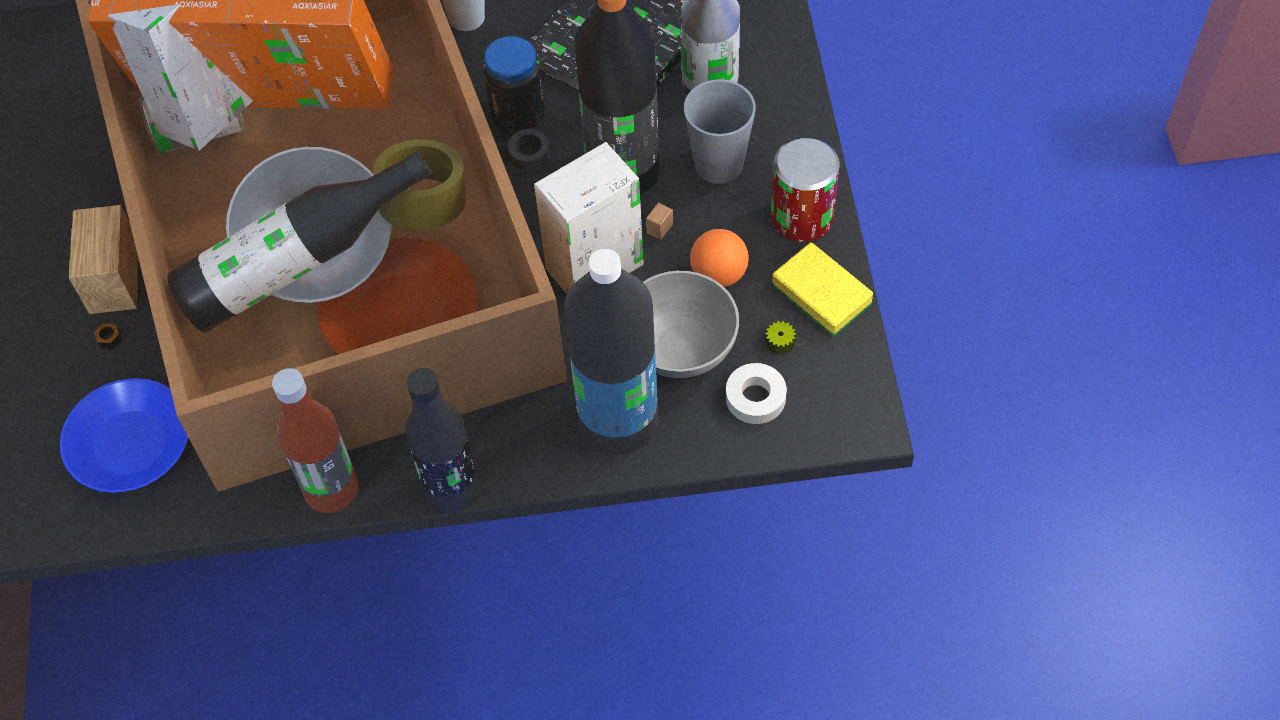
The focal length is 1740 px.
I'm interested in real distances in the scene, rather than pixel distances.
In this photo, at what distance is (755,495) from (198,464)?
106.3cm

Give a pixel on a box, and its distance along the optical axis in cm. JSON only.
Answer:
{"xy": [276, 48], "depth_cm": 192.5}

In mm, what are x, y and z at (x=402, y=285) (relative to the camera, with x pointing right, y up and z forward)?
(-275, 86, 2016)

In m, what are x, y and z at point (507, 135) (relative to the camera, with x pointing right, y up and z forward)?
(-0.162, 0.275, 2.132)

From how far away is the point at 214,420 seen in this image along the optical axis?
177.7 cm

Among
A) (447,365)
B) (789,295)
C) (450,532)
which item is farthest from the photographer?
(450,532)

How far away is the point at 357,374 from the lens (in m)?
1.796

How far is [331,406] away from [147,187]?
41.3cm

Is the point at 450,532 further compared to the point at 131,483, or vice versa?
the point at 450,532

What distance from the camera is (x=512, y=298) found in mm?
2007

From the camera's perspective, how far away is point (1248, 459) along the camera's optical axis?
8.989ft

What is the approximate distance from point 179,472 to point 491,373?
0.361 meters

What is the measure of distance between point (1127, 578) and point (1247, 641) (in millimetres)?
192

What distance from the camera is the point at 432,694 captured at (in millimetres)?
2584

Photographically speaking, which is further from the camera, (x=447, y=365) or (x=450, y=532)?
(x=450, y=532)

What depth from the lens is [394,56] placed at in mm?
2198

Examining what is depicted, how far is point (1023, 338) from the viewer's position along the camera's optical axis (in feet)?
9.403

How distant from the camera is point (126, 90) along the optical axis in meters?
2.165
